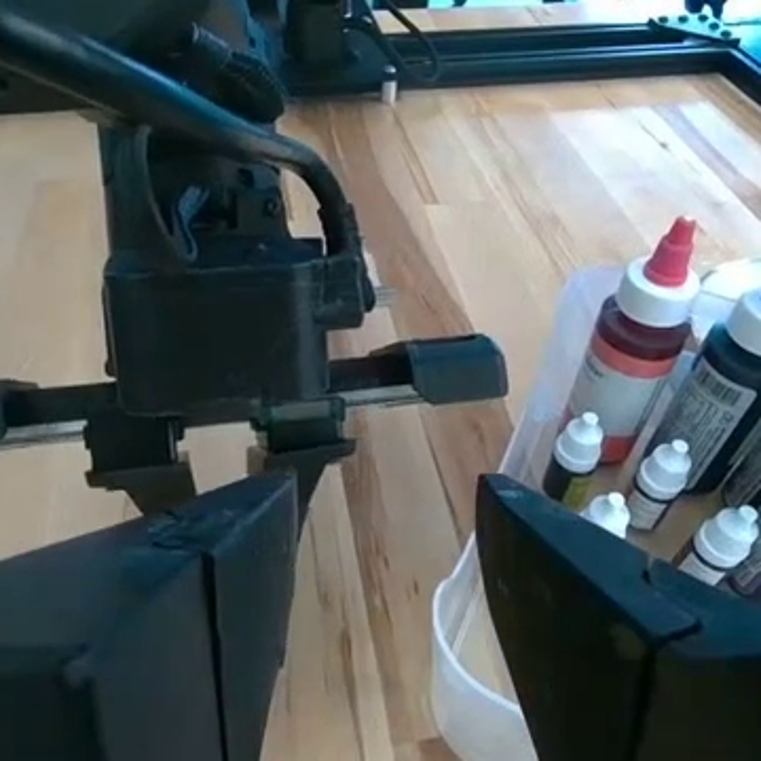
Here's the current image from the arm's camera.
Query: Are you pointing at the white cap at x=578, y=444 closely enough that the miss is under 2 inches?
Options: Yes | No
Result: No
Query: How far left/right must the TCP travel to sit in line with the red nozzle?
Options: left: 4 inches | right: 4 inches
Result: right: 4 inches
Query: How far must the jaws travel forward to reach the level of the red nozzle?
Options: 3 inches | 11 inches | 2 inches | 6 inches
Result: 6 inches
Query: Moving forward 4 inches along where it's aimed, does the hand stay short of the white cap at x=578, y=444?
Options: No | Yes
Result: Yes
